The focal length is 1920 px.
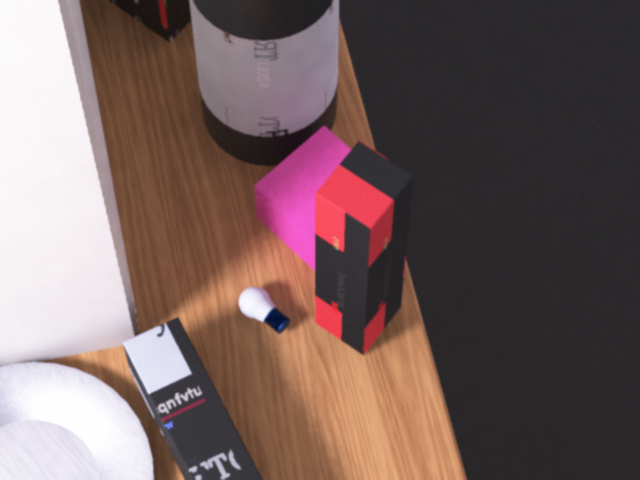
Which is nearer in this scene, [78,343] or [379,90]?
[78,343]

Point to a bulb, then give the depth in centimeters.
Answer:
(262, 308), 117.1 centimeters

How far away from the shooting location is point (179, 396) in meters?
1.116

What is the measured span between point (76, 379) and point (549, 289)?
814 mm

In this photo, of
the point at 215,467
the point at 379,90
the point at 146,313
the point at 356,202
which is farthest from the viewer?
the point at 379,90

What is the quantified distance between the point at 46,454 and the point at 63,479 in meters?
0.019

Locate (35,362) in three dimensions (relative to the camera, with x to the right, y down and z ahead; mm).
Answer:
(-171, 74, 1157)

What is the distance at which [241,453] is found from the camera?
1.101 m

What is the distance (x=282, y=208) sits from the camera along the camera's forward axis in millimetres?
1169

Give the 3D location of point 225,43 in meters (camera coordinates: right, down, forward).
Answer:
(-0.054, -0.113, 1.104)

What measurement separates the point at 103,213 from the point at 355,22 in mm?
1027

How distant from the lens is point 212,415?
111.1 cm

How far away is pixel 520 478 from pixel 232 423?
73.6 cm

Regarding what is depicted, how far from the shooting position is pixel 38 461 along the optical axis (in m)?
1.142

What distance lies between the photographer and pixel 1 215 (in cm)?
99.1

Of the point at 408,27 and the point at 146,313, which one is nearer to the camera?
the point at 146,313

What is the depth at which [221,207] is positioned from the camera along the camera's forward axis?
1.218m

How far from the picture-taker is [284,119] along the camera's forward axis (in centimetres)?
117.7
